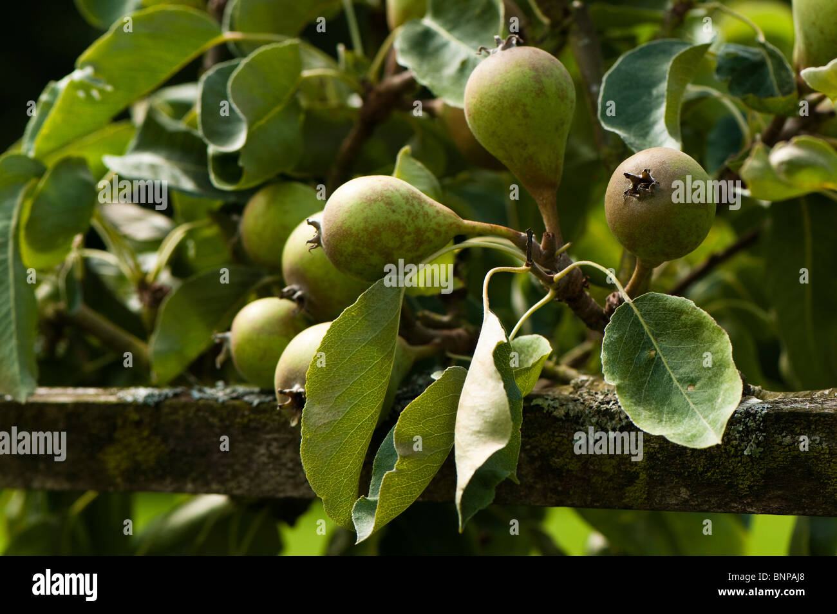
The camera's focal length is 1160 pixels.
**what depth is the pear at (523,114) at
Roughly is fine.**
35 centimeters

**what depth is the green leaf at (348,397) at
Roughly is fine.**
35 centimeters

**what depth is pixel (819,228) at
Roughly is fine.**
48 centimeters

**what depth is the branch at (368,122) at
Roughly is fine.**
49 centimeters

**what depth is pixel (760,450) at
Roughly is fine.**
34 centimeters

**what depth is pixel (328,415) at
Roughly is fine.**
35 centimeters

